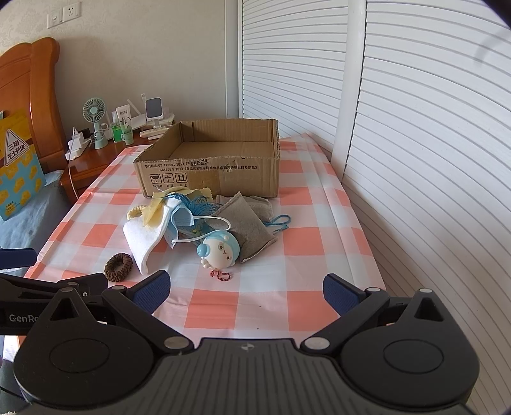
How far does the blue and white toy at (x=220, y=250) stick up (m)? About 0.04 m
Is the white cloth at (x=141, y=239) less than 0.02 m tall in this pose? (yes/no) No
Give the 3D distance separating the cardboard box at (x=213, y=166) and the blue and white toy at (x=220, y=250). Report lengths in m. About 0.15 m
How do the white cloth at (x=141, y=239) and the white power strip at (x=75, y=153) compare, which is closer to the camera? The white cloth
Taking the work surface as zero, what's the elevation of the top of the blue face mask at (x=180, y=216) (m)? About 0.07 m
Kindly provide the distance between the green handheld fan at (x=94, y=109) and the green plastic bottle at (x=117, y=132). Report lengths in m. About 0.14 m
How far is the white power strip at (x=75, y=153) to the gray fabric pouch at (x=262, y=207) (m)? About 0.81 m
